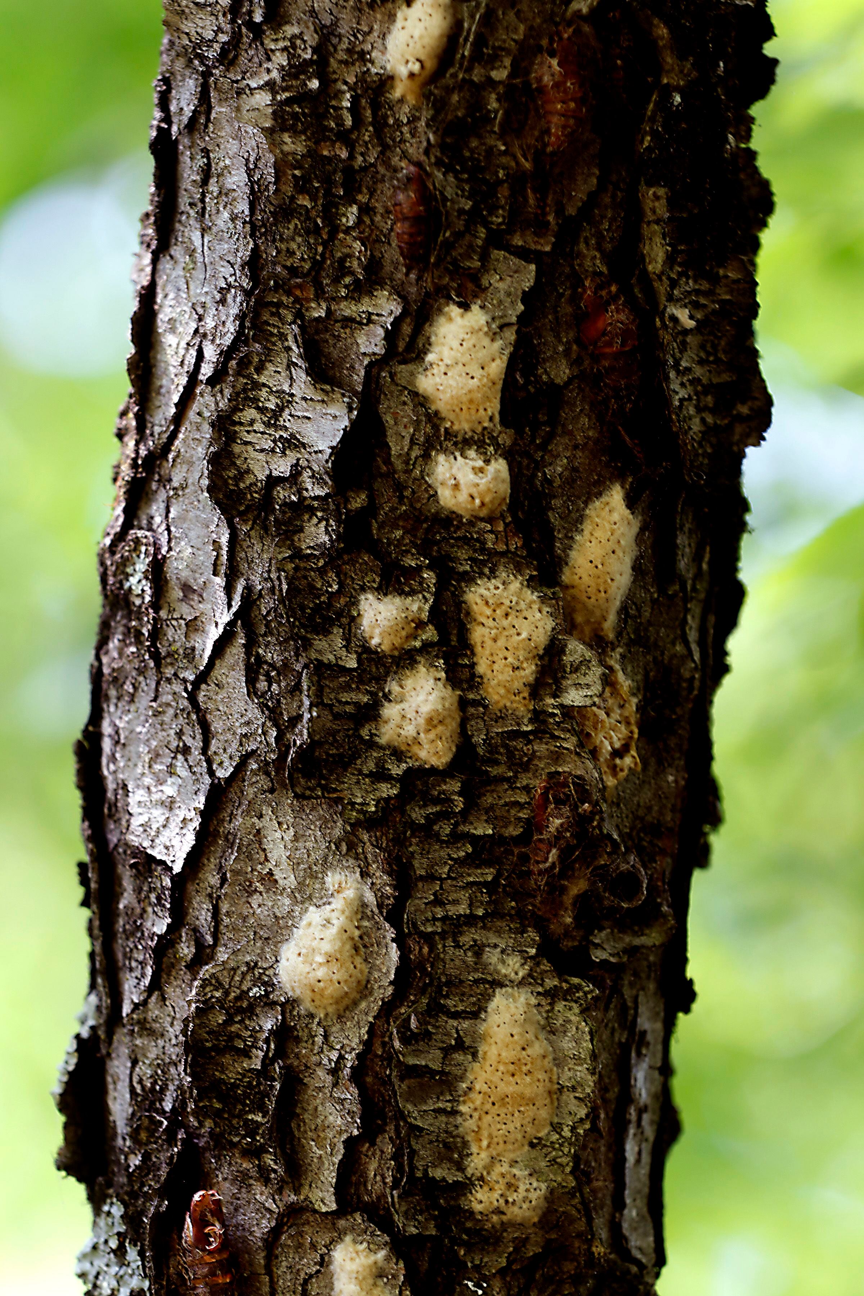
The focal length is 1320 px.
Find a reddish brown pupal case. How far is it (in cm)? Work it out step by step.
Position in the image: (562, 91)
Endpoints: (558, 152), (564, 34)
Size in pixels = sqrt((564 - 558)^2 + (152 - 34)^2) = 118 px
Real size ≈ 2.5 cm
Distance = focal length * real size / size in pixels = 1320 * 2.5 / 118 = 28.0 cm
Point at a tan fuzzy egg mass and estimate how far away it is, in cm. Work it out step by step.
Position in the image: (509, 1082)
Endpoints: (499, 1159), (521, 990)
Size in pixels = sqrt((521 - 499)^2 + (1159 - 990)^2) = 170 px
Real size ≈ 3.5 cm
Distance = focal length * real size / size in pixels = 1320 * 3.5 / 170 = 27.2 cm
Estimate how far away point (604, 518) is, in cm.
28.8
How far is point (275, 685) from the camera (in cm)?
27.7
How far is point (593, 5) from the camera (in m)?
0.28
